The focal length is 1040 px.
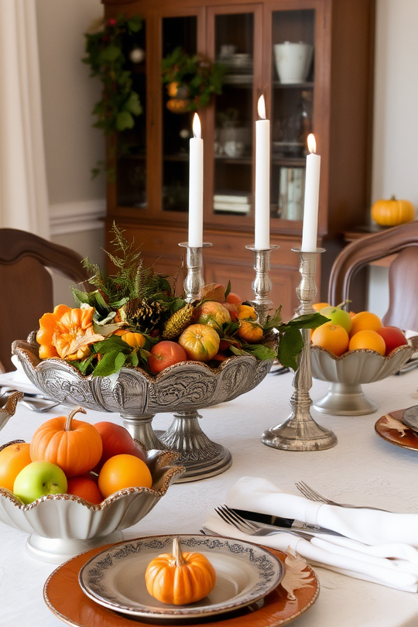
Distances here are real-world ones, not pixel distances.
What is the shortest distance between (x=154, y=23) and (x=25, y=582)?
341 cm

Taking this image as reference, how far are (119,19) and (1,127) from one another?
69 centimetres

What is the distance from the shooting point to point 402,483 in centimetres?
151

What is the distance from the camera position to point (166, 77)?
4150 millimetres

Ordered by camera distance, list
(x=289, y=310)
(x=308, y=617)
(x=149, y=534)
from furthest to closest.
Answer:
(x=289, y=310)
(x=149, y=534)
(x=308, y=617)

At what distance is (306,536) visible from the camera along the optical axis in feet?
4.11

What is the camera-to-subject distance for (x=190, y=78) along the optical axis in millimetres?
4106

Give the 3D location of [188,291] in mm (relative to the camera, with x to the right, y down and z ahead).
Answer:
(-33, -35, 1651)

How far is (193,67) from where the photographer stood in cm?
407

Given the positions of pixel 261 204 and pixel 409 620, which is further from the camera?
pixel 261 204

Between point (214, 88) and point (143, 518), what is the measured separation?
2987 millimetres

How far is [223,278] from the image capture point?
4193mm

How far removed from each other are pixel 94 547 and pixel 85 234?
3.60 metres

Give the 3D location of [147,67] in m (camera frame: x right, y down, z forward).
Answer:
(-0.25, -1.02, 4.25)

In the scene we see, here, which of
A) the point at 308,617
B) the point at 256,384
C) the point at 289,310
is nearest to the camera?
the point at 308,617

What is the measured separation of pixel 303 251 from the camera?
5.22ft

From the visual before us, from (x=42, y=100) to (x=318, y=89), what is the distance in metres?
1.30

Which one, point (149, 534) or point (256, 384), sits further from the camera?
point (256, 384)

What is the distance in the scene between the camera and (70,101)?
460 centimetres

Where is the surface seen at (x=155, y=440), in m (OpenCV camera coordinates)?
(-0.08, 0.19, 1.59)

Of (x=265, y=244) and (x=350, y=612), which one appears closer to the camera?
(x=350, y=612)

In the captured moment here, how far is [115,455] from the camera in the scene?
1238 mm

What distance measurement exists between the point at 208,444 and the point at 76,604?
571 millimetres
